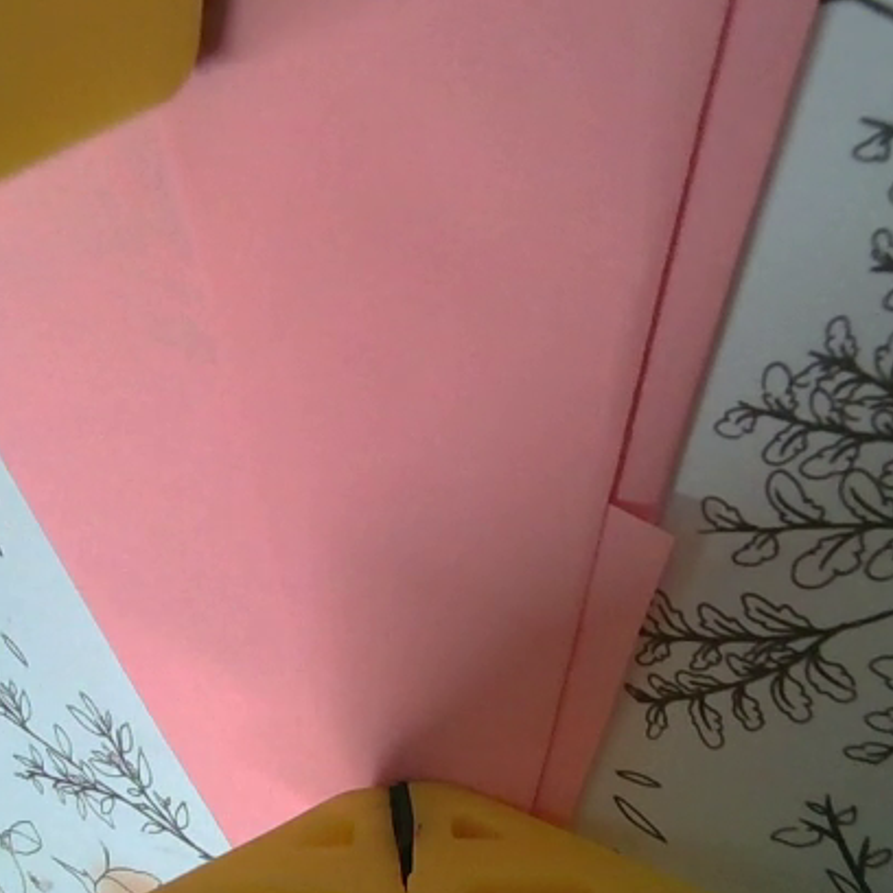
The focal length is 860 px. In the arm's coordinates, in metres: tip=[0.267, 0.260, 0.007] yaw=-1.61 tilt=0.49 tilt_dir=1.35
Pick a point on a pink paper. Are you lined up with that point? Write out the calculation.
Pink paper: pixel (309, 438)
Spot straight below the gripper: (410, 825)
Offset right in the picture ≈ -0.010 m
Offset up in the picture ≈ 0.043 m
Picture right, in the arm's axes = (cos(yaw), sin(yaw)) = (cos(-1.61), sin(-1.61)) = (-0.039, -0.999)
Picture up, in the arm's axes = (-sin(yaw), cos(yaw)) = (0.999, -0.039)
Move = offset right × picture right + offset up × picture up = -0.010 × (-0.039, -0.999) + 0.043 × (0.999, -0.039) = (0.043, 0.008) m
New position = tip + move = (0.267, 0.260) + (0.043, 0.008) = (0.310, 0.268) m
Length of the move = √(0.043² + 0.008²) = 0.044 m
Lined up (within 0.02 m)? 0.044 ≥ 0.02, so no
